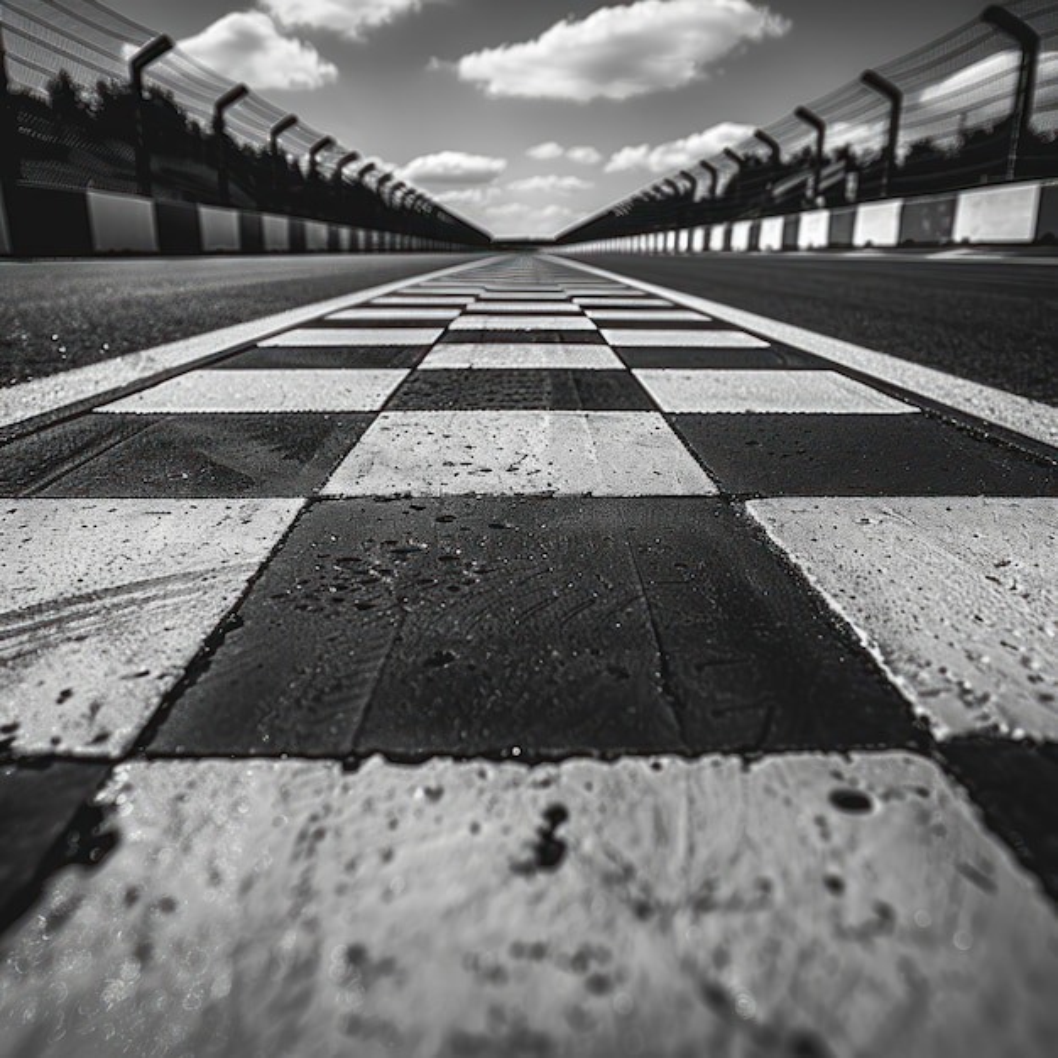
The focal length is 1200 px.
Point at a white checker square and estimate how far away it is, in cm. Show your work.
Pixel: (519, 455)
Endpoints: (347, 458), (695, 462)
Size in the image = √((695 - 347)² + (462 - 458)²) = 348 px
True size ≈ 32.0 cm
Depth = focal length · true size / size in the image = 1200 · 32.0 / 348 = 110.3 cm
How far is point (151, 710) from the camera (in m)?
0.877
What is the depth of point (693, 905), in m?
0.823
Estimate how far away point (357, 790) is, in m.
0.851
